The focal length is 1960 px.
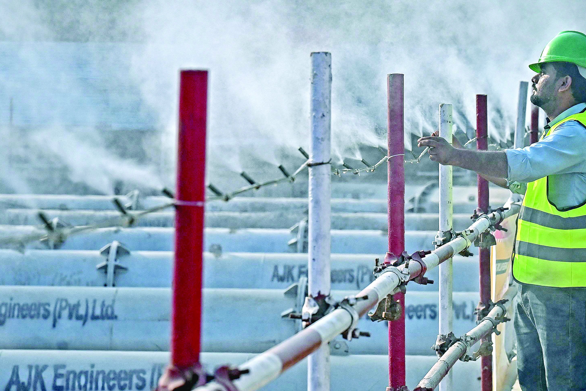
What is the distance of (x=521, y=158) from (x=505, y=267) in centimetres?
609

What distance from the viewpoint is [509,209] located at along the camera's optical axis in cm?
1059

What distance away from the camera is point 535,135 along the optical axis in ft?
43.0

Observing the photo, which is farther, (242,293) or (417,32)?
(417,32)

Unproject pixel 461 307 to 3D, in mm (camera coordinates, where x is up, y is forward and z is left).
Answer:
(-836, 14613, -1258)

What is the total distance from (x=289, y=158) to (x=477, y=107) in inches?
1197

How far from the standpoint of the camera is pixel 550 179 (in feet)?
26.3

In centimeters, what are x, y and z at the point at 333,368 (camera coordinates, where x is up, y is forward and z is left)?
(-110, 1256, -26)

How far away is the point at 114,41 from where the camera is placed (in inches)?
2084

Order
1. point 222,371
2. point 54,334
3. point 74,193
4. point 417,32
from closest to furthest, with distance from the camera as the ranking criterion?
point 222,371, point 54,334, point 417,32, point 74,193

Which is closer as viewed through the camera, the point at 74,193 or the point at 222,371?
the point at 222,371

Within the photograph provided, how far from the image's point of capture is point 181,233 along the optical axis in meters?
3.62

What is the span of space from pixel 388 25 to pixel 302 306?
2154 centimetres

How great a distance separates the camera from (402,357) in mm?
7025

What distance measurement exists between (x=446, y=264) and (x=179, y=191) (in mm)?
5446

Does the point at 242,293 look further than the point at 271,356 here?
Yes

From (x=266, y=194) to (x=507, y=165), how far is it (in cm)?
3053

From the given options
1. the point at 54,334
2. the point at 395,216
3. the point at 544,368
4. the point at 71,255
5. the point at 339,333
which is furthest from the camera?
the point at 71,255

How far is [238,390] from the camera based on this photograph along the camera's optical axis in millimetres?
3612

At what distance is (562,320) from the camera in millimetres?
8161

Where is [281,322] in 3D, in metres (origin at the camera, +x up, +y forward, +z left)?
(-0.93, 14.43, 0.09)

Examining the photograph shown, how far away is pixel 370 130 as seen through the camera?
3033cm

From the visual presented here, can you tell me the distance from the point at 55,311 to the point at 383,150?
22.3m
